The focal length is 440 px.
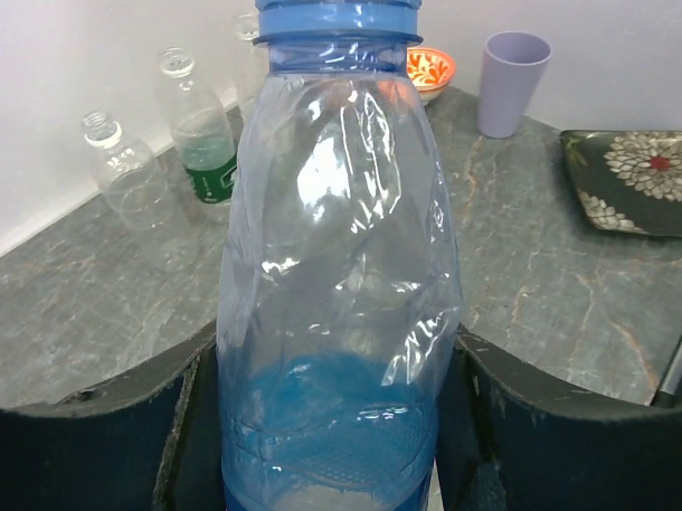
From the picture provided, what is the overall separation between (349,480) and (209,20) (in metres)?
0.740

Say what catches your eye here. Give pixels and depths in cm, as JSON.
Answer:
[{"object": "green label", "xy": [211, 182], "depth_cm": 51.5}, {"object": "blue-tinted bottle", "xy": [335, 270], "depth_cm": 8.1}]

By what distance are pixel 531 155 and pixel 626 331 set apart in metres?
0.287

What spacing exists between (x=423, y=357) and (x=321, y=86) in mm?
56

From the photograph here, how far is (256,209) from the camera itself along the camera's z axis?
8.2cm

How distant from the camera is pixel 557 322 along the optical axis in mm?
476

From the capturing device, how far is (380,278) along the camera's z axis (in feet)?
0.270

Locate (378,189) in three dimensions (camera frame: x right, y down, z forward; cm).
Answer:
(0.7, -1.2, 8.1)

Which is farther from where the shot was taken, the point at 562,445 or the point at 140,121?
the point at 140,121

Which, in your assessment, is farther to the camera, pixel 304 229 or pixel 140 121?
pixel 140 121

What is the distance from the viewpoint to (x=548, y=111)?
71.3 cm

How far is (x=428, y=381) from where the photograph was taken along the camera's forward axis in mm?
91

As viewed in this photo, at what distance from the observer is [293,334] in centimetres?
8.3

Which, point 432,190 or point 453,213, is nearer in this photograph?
point 432,190

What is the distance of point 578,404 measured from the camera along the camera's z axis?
0.228 feet

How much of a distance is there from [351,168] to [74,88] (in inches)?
25.07

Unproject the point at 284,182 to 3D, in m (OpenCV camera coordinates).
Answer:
(-0.010, -0.013, 0.081)

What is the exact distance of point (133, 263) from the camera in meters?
0.553
